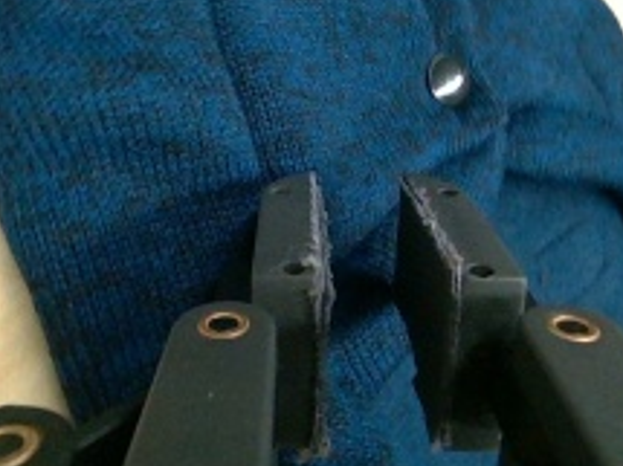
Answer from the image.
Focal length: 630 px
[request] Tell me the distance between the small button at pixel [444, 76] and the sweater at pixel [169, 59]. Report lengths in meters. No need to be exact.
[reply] 0.08 meters
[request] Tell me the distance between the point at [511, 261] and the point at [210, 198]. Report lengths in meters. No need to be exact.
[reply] 0.04 meters
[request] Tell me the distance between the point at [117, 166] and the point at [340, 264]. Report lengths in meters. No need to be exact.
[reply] 0.04 meters
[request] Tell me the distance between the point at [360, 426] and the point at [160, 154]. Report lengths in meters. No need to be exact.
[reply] 0.05 meters
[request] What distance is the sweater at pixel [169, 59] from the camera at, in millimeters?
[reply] 90 millimeters
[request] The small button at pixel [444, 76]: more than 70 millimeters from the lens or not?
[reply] yes
